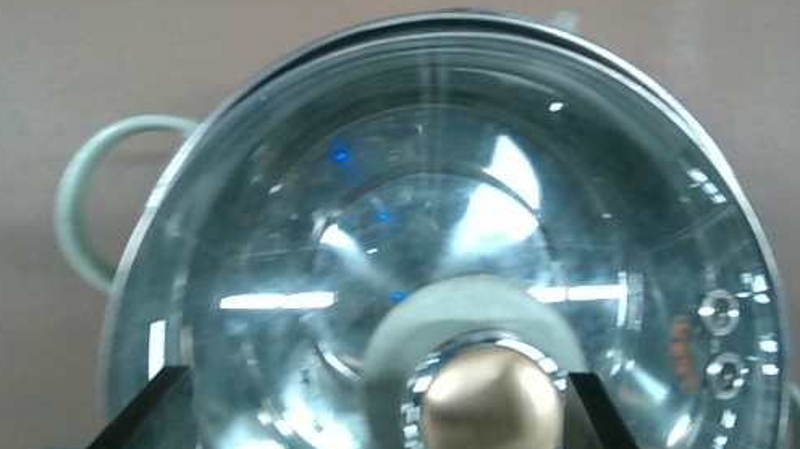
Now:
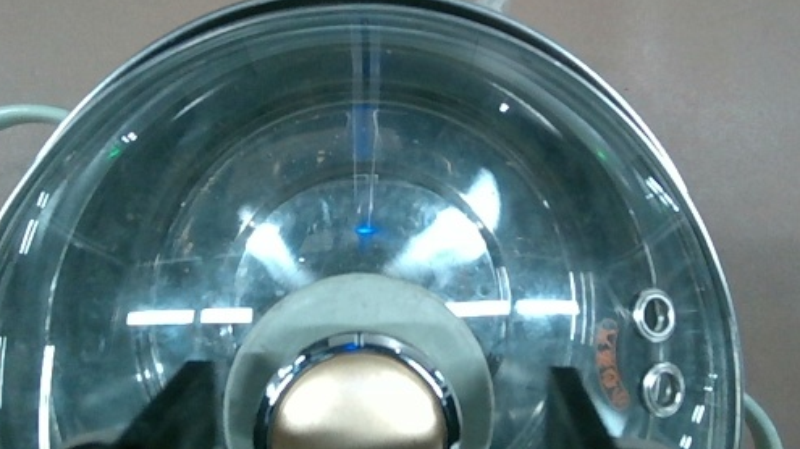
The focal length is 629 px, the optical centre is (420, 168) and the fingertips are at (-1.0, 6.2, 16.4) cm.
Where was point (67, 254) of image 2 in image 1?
[192, 256]
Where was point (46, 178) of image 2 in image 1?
[177, 190]
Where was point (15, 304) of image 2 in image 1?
[156, 301]
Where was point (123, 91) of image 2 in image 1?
[241, 115]
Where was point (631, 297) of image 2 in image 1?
[695, 295]
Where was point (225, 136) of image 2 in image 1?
[303, 138]
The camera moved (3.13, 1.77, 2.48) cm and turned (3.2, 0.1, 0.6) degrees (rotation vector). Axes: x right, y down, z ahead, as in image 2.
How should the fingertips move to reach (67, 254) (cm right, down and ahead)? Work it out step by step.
Match in image 1: (192, 256)
Lens distortion: small
Without the rotation = (192, 256) rotated by (-3.2, -0.1, -0.6) degrees = (190, 295)
Shift in x = 190 - 67 = 123 px
Pixels from centre = 190 - 420 = -230 px
Depth = (focal length × move right - pixels from centre × move ahead) / shift = (629 × 3.13 - (-230) × 2.48) / 123 = (1968.77 - (-570.4)) / 123 = 2539.17 / 123 = 20.6 cm
Right of the camera ≈ -11.7 cm
Down from the camera ≈ 2.9 cm
From the fingertips = (right, down, depth) - fingertips = (-11.7, 2.9, 20.6) - (-1.0, 6.2, 16.4) = (-10.7, -3.3, 4.2) cm
Between the fingers? no
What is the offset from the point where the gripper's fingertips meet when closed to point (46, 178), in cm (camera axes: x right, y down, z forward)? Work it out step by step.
Match in image 1: (177, 190)
Lens distortion: small
Without the rotation = (177, 190) rotated by (-3.2, -0.1, -0.6) degrees = (175, 228)
Shift in x = 175 - 46 = 129 px
Pixels from centre = 175 - 420 = -245 px
Depth = (focal length × move right - pixels from centre × move ahead) / shift = (629 × 3.13 - (-245) × 2.48) / 129 = (1968.77 - (-607.6)) / 129 = 2576.37 / 129 = 20.0 cm
Right of the camera = (x - centre x) × depth / focal length = (46 - 420) × 20.0 / 629 = -11.9 cm
Down from the camera = (y - centre y) × depth / focal length = (178 - 168) × 20.0 / 629 = 0.3 cm
From the fingertips = (right, down, depth) - fingertips = (-11.9, 0.3, 20.0) - (-1.0, 6.2, 16.4) = (-10.9, -5.9, 3.6) cm
Between the fingers? no
